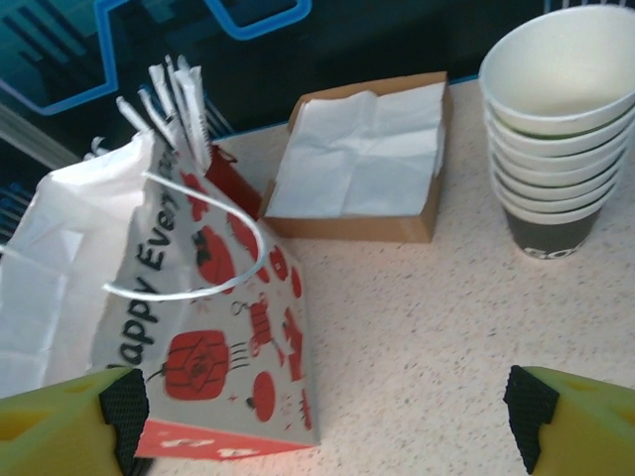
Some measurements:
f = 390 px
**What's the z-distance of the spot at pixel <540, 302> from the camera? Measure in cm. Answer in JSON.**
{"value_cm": 35.8}

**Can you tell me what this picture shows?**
A speckled light countertop holds a white-and-red paper bag with a handle, a cardboard box of white napkins, some paper-wrapped sticks in a red holder and a stack of paper cups, with yellow-green and black gripper fingers at the bottom corners.

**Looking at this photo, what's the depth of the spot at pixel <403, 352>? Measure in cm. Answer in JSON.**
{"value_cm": 39.0}

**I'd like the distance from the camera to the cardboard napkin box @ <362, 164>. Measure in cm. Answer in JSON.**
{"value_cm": 47.1}

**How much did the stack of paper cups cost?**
I can't tell the cups' price from a photo.

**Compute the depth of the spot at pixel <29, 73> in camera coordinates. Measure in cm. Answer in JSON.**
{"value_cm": 66.6}

